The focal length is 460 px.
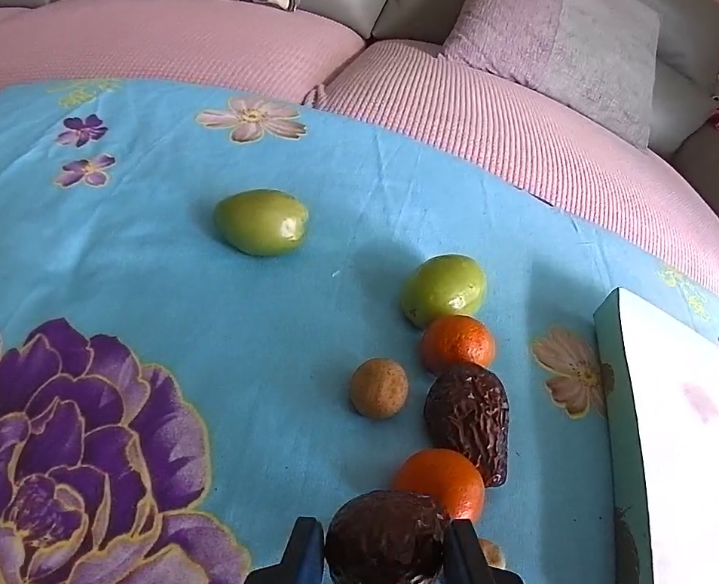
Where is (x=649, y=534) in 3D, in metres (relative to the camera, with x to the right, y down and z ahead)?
(0.129, 0.098, 0.153)

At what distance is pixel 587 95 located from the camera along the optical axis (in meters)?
0.677

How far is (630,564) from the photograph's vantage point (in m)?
0.157

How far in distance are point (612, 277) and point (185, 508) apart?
35.3cm

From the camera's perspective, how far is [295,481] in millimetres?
164

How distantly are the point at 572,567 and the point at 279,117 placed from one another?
37.1cm

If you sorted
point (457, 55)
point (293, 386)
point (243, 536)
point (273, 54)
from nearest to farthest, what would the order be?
1. point (243, 536)
2. point (293, 386)
3. point (273, 54)
4. point (457, 55)

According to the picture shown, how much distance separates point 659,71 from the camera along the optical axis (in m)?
0.809

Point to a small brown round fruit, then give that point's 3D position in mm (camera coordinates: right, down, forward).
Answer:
(378, 387), at (8, 39, 187)

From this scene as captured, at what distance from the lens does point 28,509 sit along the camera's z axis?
0.123 meters

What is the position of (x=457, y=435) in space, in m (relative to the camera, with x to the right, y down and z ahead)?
(0.041, 0.058, 0.180)

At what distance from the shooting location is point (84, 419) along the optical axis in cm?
15.5

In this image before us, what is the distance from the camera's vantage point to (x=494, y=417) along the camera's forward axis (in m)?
0.182

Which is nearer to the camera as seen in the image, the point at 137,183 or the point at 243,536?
the point at 243,536

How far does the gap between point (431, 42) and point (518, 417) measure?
0.846 m

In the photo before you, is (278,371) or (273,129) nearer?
(278,371)

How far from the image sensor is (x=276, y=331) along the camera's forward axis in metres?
0.214

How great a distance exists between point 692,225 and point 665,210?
61mm

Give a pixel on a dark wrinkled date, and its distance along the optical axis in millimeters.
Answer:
[382,549], 102 millimeters
